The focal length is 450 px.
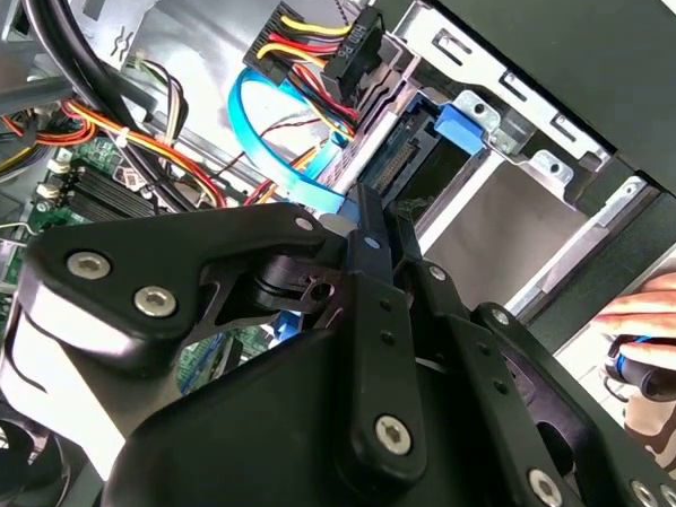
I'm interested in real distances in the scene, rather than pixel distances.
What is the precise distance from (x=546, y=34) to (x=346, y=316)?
101 mm

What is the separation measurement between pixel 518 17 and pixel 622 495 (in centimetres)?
11.7

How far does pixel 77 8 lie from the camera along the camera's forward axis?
0.221 meters

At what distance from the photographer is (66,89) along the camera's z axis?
0.838 feet

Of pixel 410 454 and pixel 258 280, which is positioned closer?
pixel 410 454

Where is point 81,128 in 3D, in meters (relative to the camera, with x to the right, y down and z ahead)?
(-0.155, -0.076, 0.269)

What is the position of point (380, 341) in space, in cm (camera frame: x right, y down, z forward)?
(0.8, 1.6, 8.1)

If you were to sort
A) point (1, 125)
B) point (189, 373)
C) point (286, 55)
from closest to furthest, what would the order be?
1. point (286, 55)
2. point (1, 125)
3. point (189, 373)

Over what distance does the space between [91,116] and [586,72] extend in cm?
20.2

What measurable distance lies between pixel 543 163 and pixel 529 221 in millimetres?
68

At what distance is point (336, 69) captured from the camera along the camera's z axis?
0.123 metres

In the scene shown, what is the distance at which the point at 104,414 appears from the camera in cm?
6.5

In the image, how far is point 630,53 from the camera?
0.126 meters

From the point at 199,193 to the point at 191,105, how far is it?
6.1cm

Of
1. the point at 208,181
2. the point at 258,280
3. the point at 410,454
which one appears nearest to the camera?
the point at 410,454

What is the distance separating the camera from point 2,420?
0.326m

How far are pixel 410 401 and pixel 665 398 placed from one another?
389 millimetres

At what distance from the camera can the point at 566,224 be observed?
0.567ft

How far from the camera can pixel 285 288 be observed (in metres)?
0.110

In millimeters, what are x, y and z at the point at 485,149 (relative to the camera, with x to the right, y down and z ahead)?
(53, -38, 160)

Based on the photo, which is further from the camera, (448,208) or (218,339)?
(218,339)

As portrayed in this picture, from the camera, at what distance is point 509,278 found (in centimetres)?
19.8

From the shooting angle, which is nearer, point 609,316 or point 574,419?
point 574,419
